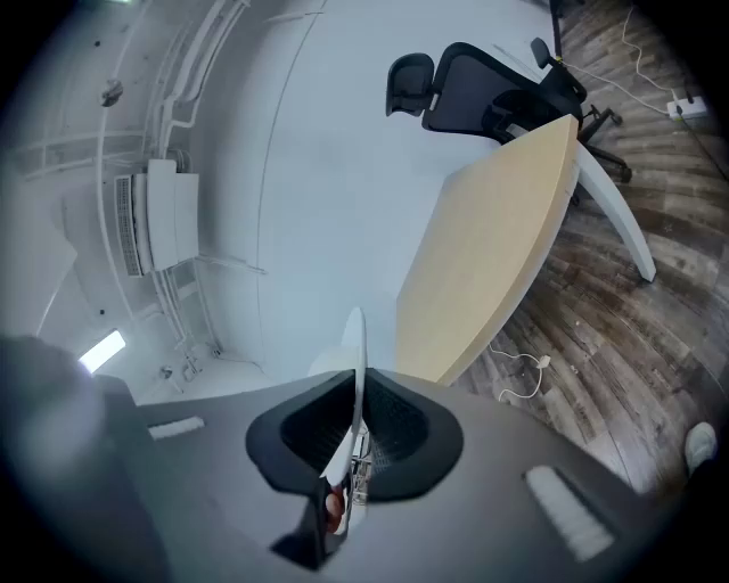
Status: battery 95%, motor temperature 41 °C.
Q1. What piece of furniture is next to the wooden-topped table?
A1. A black office chair is next to the table.

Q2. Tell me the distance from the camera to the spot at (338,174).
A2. 108.9 cm.

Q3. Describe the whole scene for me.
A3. A wide fisheye view, turned sideways, shows a room with pale walls, a wood-look floor and pipes along a white ceiling. A table with a light wood top stands near a black office chair, and white cables lie on the floor. A dark gripper fills the lower part of the view, holding or touching something thin and white.

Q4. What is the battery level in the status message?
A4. The battery level is 95%.

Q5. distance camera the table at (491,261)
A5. 36.7 cm.

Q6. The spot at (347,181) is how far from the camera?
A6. 110.2 cm.

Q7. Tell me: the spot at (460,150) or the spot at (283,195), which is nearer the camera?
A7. The spot at (460,150).

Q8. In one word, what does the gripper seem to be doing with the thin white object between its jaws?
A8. Gripping

